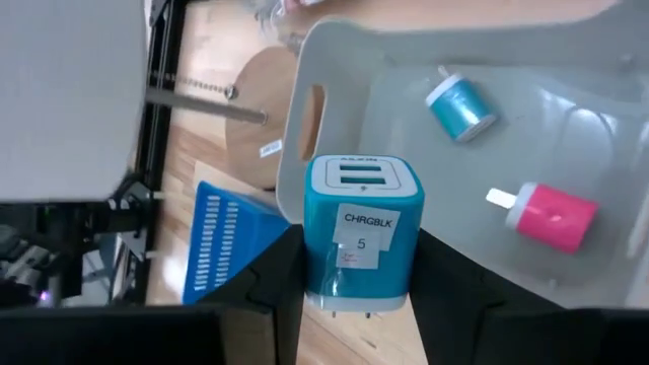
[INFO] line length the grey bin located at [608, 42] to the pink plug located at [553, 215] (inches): 3.3
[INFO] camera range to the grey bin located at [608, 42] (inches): 5.9
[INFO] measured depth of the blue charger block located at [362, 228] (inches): 3.3
